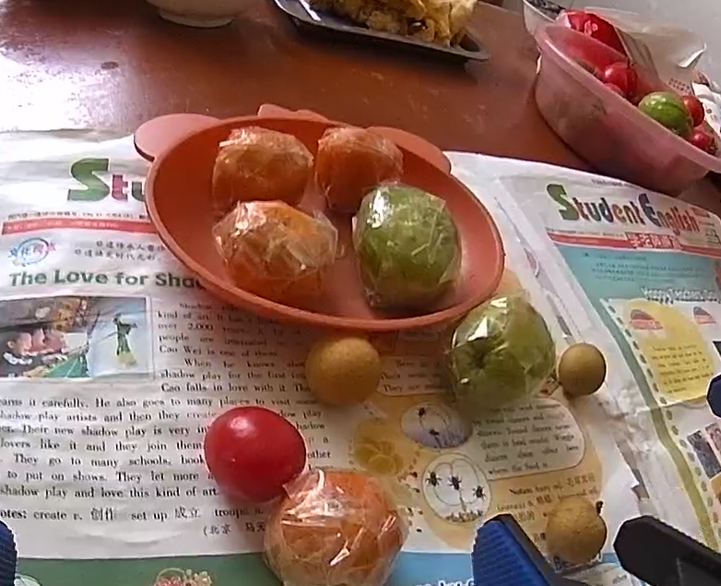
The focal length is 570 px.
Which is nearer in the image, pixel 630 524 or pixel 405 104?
pixel 630 524

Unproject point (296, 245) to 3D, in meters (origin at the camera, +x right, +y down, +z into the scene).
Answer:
(-0.022, -0.017, 0.199)

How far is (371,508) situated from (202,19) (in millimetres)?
391

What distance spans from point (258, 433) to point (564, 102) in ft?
1.31

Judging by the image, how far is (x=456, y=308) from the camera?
219 mm

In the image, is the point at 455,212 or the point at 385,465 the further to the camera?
the point at 455,212

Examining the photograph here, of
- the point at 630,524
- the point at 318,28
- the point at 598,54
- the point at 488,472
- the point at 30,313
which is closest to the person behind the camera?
the point at 630,524

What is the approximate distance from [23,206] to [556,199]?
31.5 cm

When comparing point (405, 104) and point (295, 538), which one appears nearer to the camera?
point (295, 538)

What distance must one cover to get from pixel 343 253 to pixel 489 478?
0.374ft

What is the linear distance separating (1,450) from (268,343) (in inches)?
4.10

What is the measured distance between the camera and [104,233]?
218 mm

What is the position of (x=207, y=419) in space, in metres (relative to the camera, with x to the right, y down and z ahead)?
(-0.050, 0.041, 0.179)

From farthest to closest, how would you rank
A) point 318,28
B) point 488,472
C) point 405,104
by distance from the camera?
point 318,28 → point 405,104 → point 488,472

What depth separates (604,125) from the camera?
413mm

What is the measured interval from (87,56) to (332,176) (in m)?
0.21

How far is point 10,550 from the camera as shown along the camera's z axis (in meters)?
0.09

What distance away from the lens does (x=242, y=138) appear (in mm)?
229

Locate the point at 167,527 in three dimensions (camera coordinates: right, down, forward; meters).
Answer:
(-0.056, 0.069, 0.150)

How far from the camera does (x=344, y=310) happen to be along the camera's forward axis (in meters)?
0.23

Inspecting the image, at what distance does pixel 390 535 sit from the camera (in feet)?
0.47

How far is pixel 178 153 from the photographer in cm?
23.4

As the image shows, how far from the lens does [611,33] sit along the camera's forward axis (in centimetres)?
52.3
